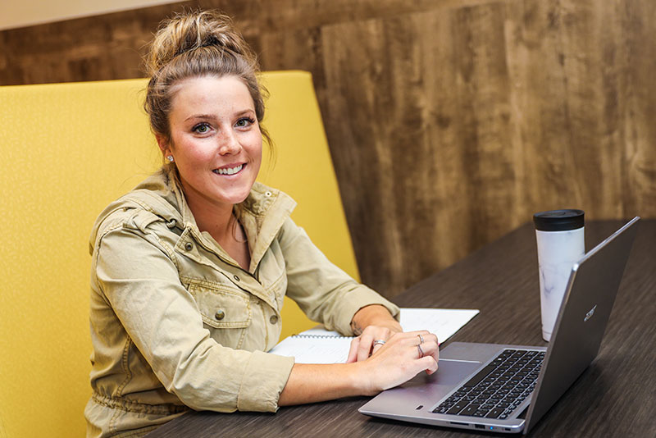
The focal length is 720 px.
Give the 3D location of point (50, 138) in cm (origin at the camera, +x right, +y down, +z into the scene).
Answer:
(-52, -15, 136)

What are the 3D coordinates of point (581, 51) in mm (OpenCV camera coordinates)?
(680, -449, 1932)

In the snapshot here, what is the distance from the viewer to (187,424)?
93cm

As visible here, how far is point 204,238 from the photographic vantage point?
3.75ft

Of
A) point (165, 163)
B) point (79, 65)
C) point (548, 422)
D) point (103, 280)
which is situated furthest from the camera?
point (79, 65)

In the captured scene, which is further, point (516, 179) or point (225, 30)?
point (516, 179)

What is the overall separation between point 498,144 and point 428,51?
1.13 feet

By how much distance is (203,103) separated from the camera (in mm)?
1140

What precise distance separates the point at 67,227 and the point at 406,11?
1225 millimetres

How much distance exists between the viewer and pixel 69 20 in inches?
98.9

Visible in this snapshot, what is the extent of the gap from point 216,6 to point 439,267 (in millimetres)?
1113

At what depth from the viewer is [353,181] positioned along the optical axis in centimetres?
233

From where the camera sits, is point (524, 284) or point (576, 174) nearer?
point (524, 284)

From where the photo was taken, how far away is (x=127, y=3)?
2424mm

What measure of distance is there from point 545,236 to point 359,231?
4.44 ft

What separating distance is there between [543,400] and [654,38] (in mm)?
1386

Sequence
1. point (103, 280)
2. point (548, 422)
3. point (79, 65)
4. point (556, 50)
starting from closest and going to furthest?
point (548, 422) < point (103, 280) < point (556, 50) < point (79, 65)

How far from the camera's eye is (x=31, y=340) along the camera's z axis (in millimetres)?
1243

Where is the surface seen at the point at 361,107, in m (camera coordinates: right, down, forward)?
(0.10, -0.35, 2.25)

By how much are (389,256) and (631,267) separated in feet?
3.23

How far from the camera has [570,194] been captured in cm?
203

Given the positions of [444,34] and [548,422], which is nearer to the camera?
[548,422]

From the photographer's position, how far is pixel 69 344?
4.33 ft
